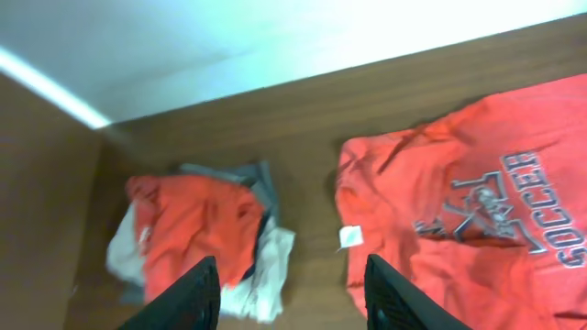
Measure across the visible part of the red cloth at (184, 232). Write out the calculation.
True size: about 21.0 cm
Endpoints: (138, 240), (260, 219)
Size in the image = sqrt((260 - 138)^2 + (240 - 219)^2) = 124 px
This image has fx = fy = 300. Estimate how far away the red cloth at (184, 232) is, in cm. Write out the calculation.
Distance from the camera = focal length * true size / size in the image = 300 * 21.0 / 124 = 50.8 cm
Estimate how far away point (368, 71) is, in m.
0.690
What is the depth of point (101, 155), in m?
0.782
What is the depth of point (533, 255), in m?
0.462
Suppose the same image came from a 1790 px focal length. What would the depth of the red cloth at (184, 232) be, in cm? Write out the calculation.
Distance from the camera = focal length * true size / size in the image = 1790 * 21.0 / 124 = 303.1 cm
